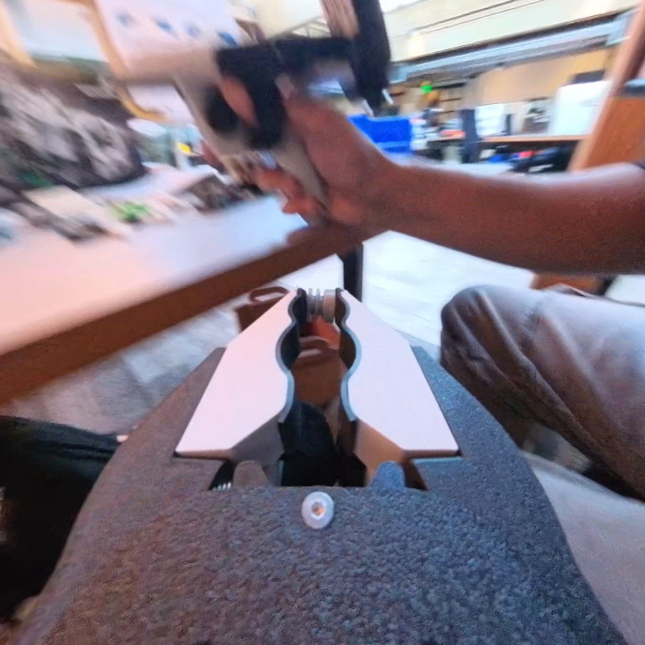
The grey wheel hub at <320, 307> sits 5.1 inches from the camera.
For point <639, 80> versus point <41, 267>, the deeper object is point <639, 80>.
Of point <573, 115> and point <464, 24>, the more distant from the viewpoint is point <464, 24>.
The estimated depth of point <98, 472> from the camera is 11.3 inches.
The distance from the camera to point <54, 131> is 18.9 inches.
